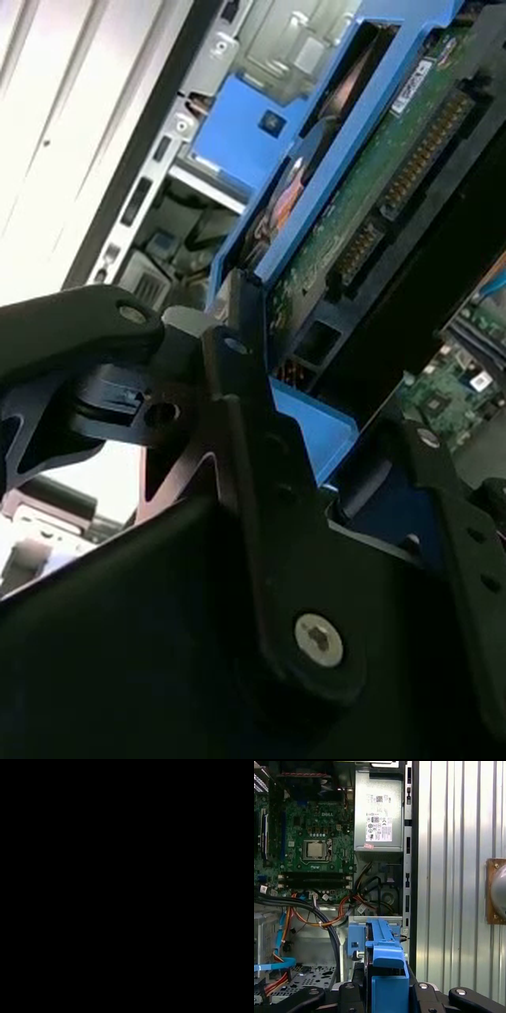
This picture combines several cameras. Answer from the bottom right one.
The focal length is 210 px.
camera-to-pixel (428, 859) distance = 0.504 meters
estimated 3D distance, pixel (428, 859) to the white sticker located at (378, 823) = 0.208 meters
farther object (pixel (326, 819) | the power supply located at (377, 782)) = pixel (326, 819)
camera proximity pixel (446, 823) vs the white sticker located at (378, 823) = the white sticker located at (378, 823)
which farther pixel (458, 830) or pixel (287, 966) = pixel (458, 830)
